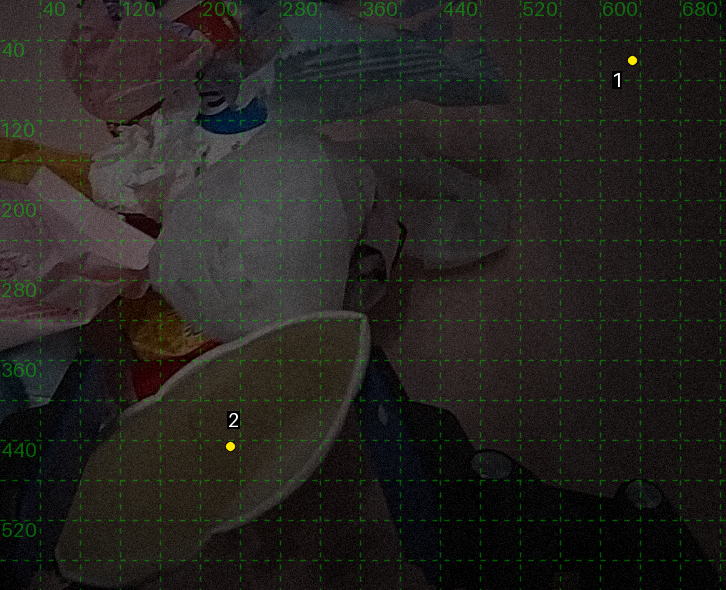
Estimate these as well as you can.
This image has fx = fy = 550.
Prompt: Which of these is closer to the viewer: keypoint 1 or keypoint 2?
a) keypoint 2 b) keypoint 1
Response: a) keypoint 2

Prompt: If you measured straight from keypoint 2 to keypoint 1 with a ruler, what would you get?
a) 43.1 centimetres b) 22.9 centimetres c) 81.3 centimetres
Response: b) 22.9 centimetres

